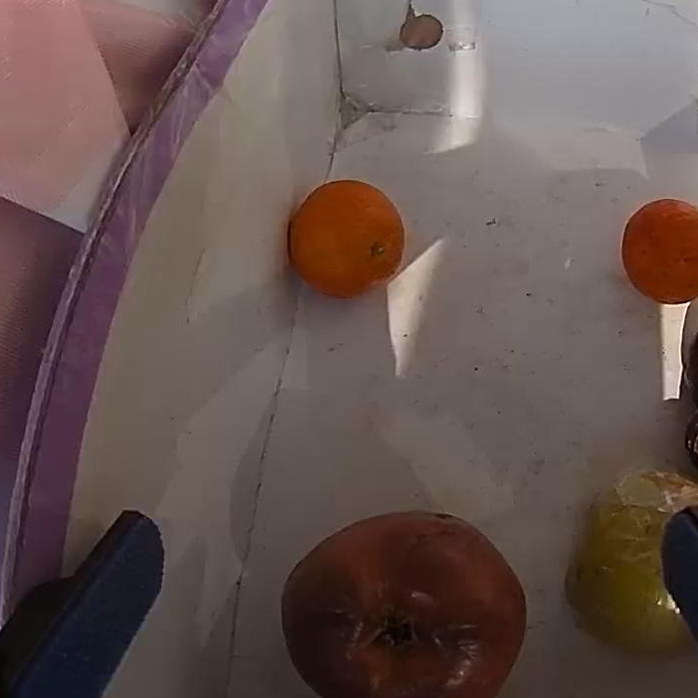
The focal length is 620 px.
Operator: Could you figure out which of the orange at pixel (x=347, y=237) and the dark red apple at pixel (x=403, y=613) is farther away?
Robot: orange
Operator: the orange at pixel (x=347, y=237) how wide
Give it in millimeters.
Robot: 41
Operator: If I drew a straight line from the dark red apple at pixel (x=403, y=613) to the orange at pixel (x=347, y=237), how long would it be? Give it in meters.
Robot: 0.122
